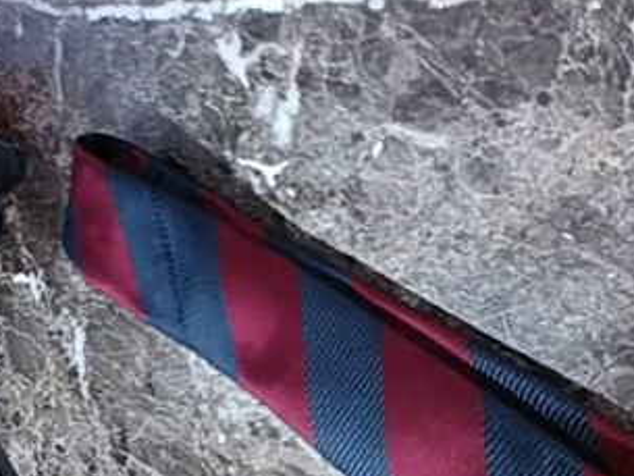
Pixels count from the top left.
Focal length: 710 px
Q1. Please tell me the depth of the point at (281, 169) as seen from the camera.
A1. Approx. 18.5 centimetres

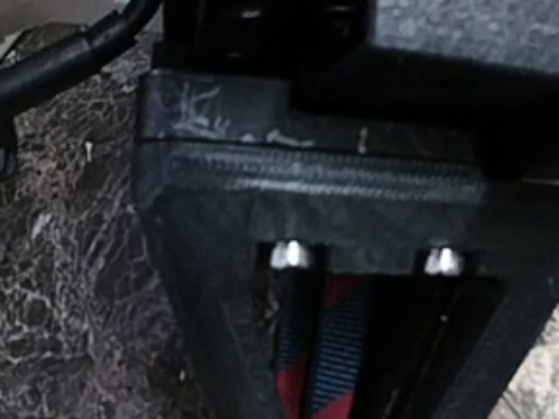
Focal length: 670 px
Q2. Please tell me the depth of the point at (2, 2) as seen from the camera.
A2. Approx. 9.4 centimetres

